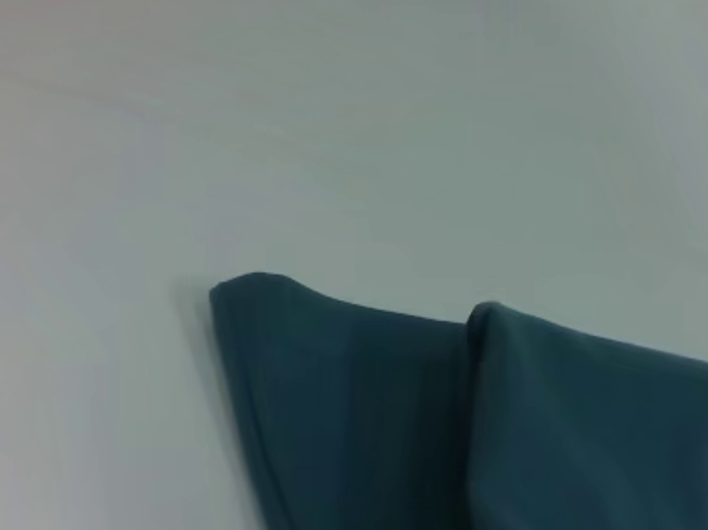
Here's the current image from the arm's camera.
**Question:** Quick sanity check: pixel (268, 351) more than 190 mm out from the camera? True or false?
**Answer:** True

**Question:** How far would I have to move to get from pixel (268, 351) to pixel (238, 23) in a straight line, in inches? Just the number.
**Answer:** 7.7

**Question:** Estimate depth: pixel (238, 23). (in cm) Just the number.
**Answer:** 47.0

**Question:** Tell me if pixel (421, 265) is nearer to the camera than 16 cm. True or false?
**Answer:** False

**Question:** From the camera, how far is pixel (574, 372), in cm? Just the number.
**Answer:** 37.6

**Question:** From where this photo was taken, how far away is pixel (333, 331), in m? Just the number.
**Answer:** 0.335

